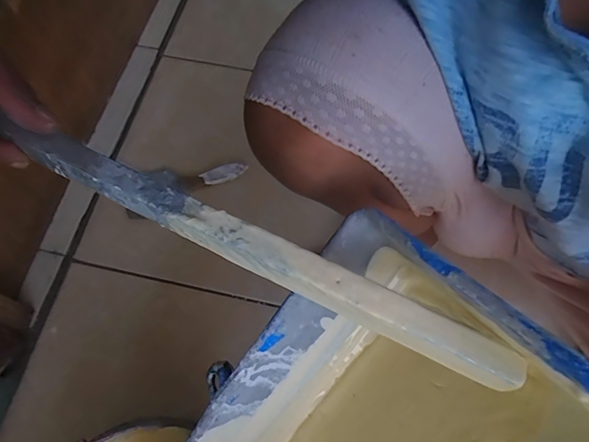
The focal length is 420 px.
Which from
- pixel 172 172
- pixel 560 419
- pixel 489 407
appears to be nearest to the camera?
pixel 560 419

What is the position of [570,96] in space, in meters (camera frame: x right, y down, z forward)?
(0.134, -0.061, 0.221)

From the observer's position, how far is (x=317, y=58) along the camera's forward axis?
21.3cm

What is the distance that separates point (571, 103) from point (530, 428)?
0.15m

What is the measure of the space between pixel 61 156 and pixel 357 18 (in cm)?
16.5

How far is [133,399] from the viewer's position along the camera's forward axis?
496 millimetres

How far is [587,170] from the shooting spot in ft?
0.77

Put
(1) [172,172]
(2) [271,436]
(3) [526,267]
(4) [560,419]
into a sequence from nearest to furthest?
(4) [560,419] → (2) [271,436] → (3) [526,267] → (1) [172,172]

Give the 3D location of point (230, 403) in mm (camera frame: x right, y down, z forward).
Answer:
(-40, 114, 261)

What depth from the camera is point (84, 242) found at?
0.57 meters

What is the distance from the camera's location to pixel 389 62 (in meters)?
0.22

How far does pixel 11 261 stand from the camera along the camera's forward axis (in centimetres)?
48.5

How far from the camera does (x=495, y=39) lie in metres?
0.21

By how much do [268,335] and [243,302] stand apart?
1.070 ft

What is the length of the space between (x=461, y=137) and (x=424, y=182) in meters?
0.03

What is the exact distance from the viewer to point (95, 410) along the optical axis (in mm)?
479

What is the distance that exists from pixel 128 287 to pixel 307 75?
1.487 ft

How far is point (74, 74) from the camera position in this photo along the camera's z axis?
0.59 m

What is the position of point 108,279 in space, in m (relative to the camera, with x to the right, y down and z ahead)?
(-0.259, 0.081, 0.565)

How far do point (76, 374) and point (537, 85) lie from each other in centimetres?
53.4

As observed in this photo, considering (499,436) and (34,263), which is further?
(34,263)

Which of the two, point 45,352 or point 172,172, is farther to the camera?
point 172,172

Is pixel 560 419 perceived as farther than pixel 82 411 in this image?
No
